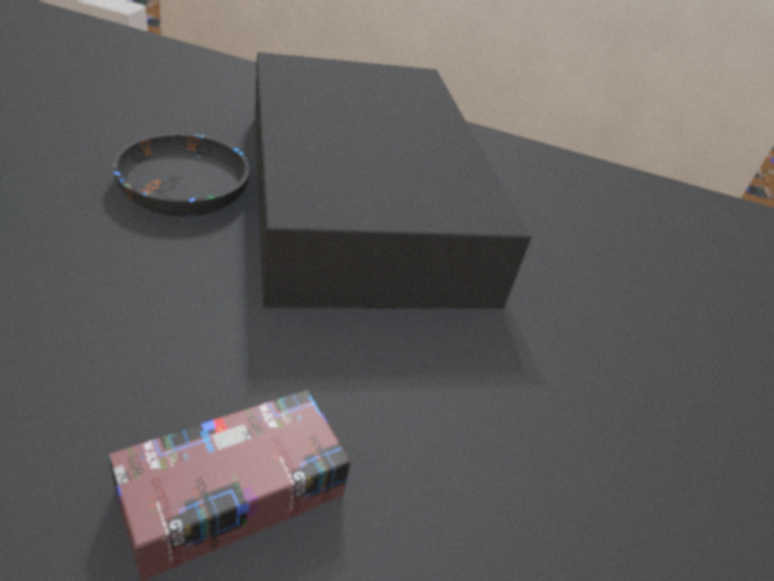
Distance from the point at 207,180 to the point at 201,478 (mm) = 260
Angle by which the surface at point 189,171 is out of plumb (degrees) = 90
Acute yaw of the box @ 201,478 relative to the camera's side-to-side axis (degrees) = 30
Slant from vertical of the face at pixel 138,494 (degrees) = 90
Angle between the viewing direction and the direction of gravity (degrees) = 50
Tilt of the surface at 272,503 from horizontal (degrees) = 90
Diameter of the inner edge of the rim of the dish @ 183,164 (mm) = 85
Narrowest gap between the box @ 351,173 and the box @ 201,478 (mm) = 84
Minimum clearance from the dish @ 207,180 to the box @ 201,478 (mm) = 177
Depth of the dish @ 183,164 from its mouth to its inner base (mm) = 14
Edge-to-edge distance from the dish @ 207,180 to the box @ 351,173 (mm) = 6
